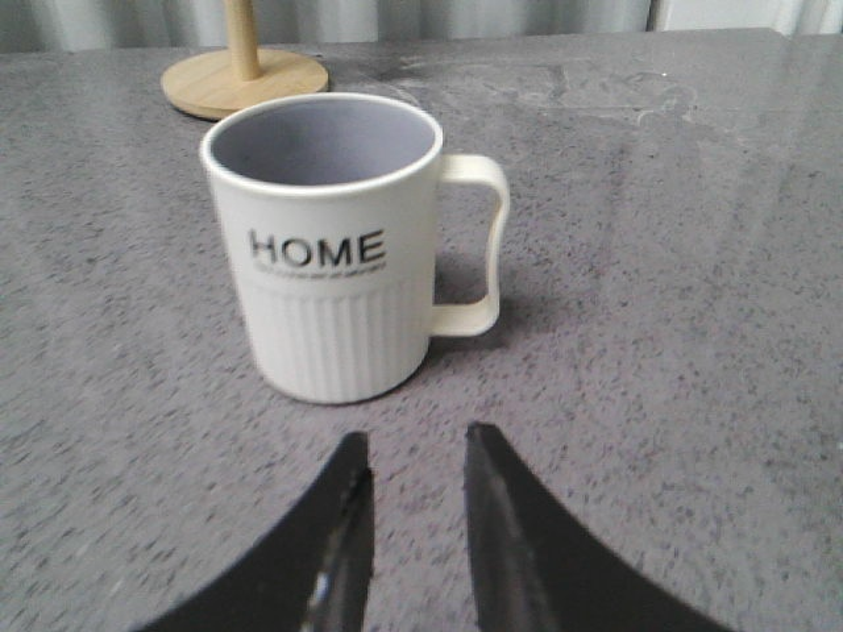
Operator: How wide is the cup located at <297, 246>, for grasping purposes? Answer in meters. Just the number.
Robot: 0.102
Operator: Give me the depth of the cup located at <297, 246>. Answer in meters. Just the number.
Robot: 0.208
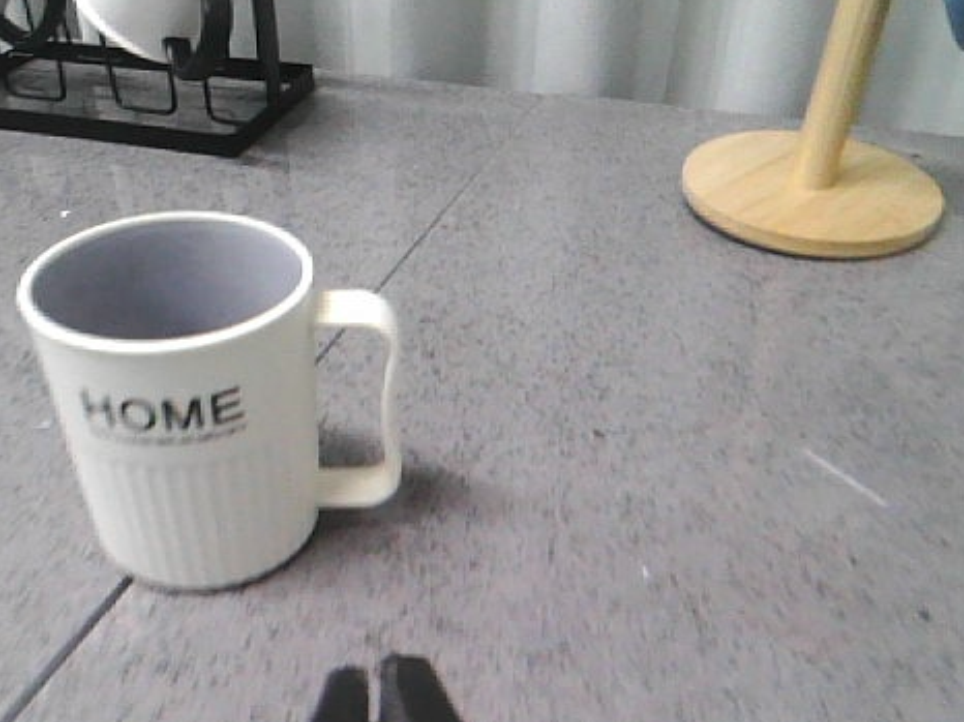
Operator: Give me the depth of the cup located at <170, 321>. Answer in meters. Just the number.
Robot: 0.332
